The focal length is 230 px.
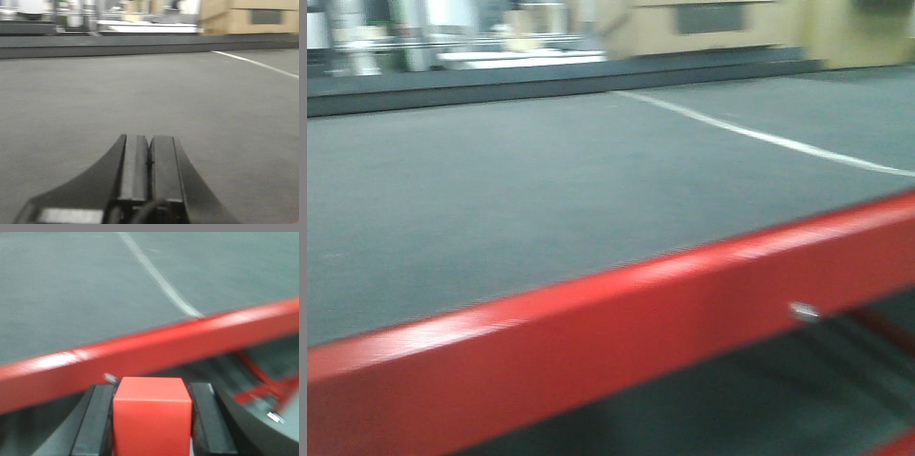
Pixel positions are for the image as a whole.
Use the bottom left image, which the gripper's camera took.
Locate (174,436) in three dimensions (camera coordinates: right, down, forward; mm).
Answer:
(10, 41, 94)

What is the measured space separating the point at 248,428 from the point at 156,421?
34 millimetres

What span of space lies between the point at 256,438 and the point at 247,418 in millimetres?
12

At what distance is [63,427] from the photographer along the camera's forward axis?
3.13 inches

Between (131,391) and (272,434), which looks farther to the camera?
(131,391)

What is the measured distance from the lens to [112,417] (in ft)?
0.300

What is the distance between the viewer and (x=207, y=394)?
0.097 m

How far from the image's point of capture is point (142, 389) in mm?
100

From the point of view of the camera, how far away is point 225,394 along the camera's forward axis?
3.82 inches

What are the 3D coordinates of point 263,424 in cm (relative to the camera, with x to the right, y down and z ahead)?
(3.7, 2.9, 7.6)

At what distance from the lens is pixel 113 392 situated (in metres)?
0.098

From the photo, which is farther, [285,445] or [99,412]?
[99,412]

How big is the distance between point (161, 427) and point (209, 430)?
0.022m

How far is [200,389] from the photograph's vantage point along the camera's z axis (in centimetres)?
9.8

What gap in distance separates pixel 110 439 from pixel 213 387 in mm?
48

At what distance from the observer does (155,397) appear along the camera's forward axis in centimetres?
9.3
